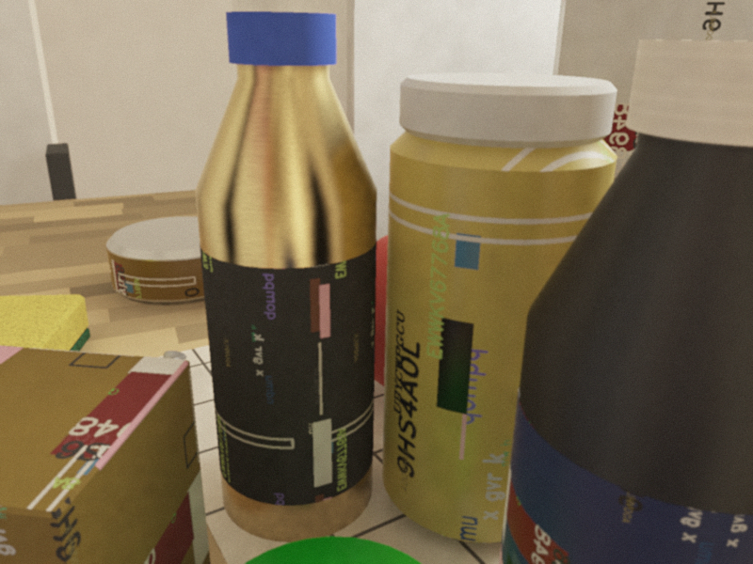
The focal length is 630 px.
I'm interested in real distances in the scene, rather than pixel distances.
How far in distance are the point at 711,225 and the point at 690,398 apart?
0.024 metres

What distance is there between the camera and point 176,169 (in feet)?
11.263

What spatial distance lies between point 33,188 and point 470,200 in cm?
230.8

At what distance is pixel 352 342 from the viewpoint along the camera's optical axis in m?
0.191

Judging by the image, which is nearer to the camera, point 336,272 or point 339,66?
point 336,272

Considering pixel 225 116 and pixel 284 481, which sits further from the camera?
pixel 284 481

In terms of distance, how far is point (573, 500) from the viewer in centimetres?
10.3

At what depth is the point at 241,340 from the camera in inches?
7.23

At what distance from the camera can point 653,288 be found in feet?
0.300

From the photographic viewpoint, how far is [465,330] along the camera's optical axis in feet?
0.578

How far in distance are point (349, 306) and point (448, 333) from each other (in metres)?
0.030

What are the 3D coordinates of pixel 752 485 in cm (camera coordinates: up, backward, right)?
(-2.9, -8.9, 5.3)

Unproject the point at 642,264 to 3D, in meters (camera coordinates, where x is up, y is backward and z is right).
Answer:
(0.003, -0.093, 0.039)

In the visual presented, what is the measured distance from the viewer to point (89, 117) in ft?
10.718

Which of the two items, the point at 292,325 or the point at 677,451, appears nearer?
the point at 677,451

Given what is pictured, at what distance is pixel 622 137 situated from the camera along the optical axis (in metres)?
0.283

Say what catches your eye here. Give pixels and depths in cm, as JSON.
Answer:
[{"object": "can", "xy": [157, 261], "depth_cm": 37.4}]

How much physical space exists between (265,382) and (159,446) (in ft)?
0.132
